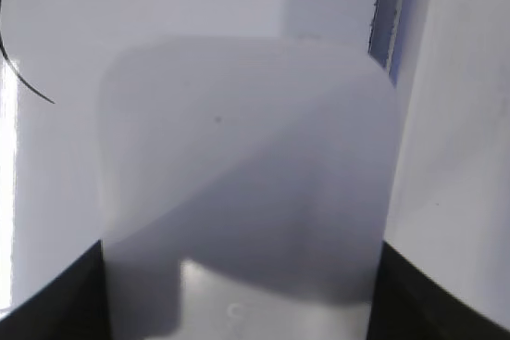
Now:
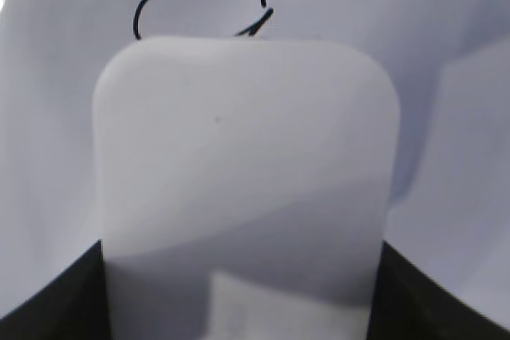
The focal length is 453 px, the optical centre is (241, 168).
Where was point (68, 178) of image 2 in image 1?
out of view
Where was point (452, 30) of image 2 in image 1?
out of view
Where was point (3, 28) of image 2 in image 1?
out of view
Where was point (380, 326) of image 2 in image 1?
on the gripper
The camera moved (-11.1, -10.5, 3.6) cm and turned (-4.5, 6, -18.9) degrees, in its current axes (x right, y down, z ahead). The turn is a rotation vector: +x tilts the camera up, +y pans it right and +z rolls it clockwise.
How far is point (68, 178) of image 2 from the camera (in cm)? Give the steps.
Match in image 1: out of view, so can't triangulate
Depth ≈ 22.8 cm
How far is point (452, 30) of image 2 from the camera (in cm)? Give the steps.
Match in image 1: out of view, so can't triangulate
Depth ≈ 20.4 cm
